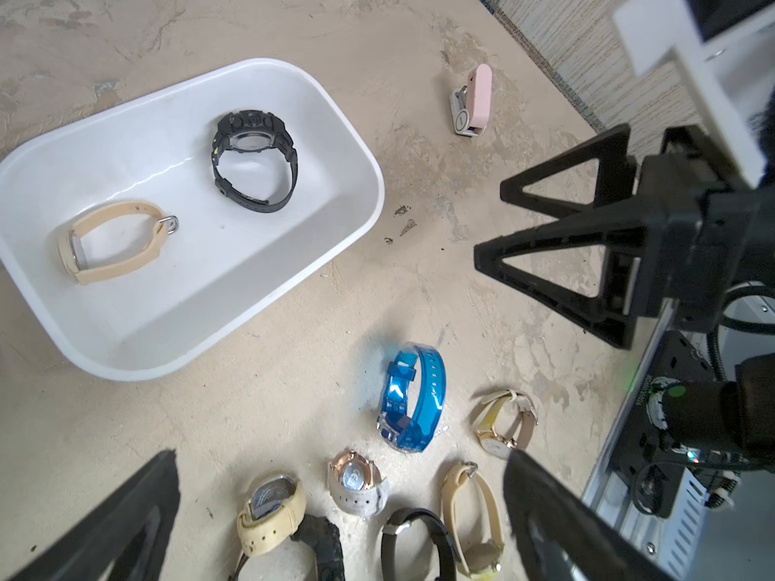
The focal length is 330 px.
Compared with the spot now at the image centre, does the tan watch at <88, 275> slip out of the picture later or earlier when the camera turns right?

earlier

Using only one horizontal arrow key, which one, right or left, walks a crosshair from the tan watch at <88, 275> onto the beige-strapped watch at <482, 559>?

right

